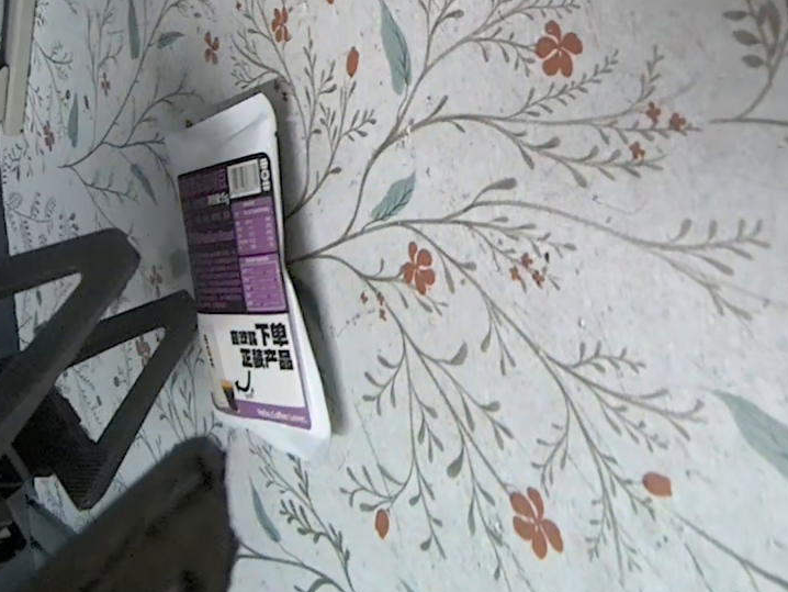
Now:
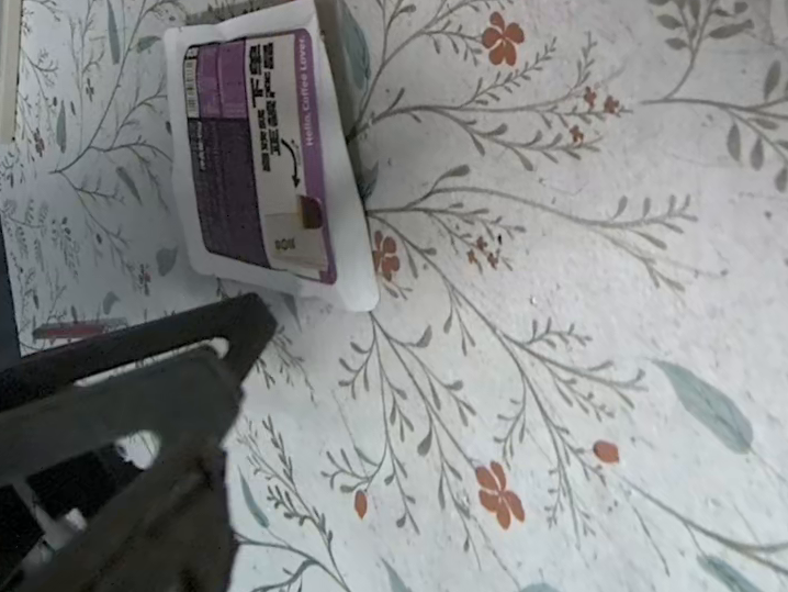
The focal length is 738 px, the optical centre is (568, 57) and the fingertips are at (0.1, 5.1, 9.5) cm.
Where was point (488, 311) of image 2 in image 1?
[532, 331]
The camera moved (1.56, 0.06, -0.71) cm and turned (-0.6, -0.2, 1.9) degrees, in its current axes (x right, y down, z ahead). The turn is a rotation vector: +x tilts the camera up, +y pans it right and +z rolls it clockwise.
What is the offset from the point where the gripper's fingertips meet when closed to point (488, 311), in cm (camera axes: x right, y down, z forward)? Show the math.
Match in image 1: (532, 331)
Lens distortion: small
Corrected for the turn = (532, 331) rotated by (0.6, 0.2, -1.9) degrees = (544, 323)
Disparity in x = 544 - 488 = 56 px
Pixels from centre = 544 - 568 = -24 px
Depth = (focal length × move right - pixels from centre × move ahead) / disparity = (738 × 1.56 - (-24) × (-0.71)) / 56 = (1151.28 - 17.04) / 56 = 1134.24 / 56 = 20.3 cm
Right of the camera ≈ -2.2 cm
Down from the camera ≈ 6.5 cm
From the fingertips = (right, down, depth) - fingertips = (-2.2, 6.5, 20.3) - (0.1, 5.1, 9.5) = (-2.3, 1.4, 10.8) cm
Between the fingers? no
